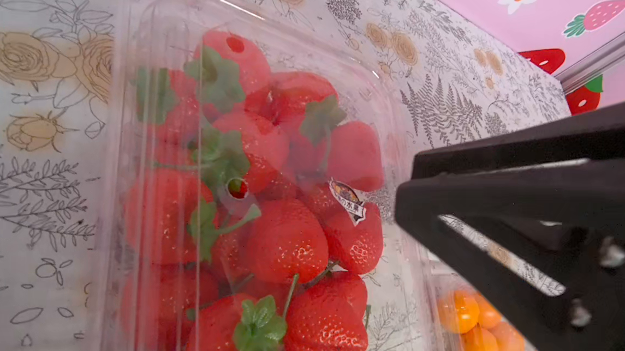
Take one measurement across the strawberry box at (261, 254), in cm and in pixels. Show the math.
Actual size ~ 21.2 cm
Opposite edges: (99, 239), (419, 269)
Size in the image = sqrt((419 - 99)**2 + (269 - 239)**2) = 321 px
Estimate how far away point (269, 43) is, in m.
0.28
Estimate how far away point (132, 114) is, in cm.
20.4
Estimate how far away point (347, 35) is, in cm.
34.6
